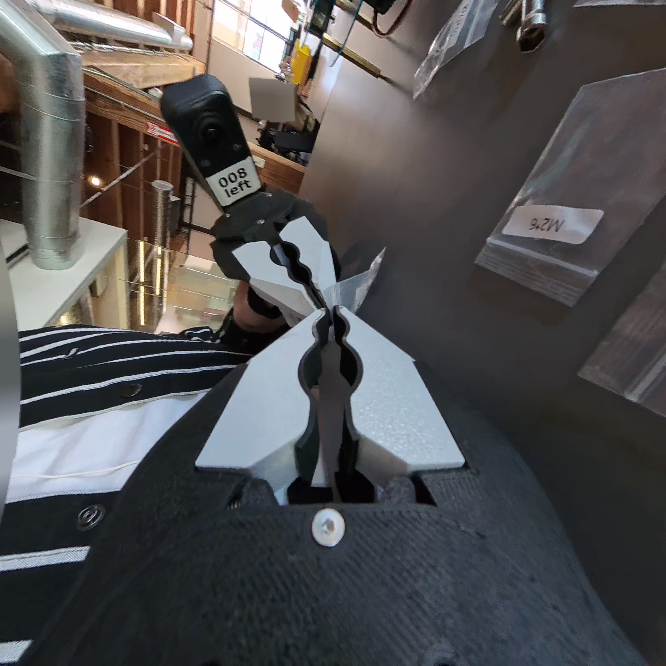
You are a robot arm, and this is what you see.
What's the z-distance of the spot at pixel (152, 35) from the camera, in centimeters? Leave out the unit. 400.3
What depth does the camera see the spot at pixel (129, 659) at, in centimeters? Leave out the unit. 3.7
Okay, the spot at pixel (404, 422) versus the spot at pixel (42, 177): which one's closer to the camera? spot at pixel (404, 422)
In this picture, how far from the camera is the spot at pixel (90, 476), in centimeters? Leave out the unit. 18.1
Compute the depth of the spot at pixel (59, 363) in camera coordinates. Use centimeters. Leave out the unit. 25.3
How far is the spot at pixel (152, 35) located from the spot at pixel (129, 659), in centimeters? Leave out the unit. 638.3
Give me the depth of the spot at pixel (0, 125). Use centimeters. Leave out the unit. 227.1
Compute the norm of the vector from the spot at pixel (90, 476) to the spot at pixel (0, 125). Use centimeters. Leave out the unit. 374.4
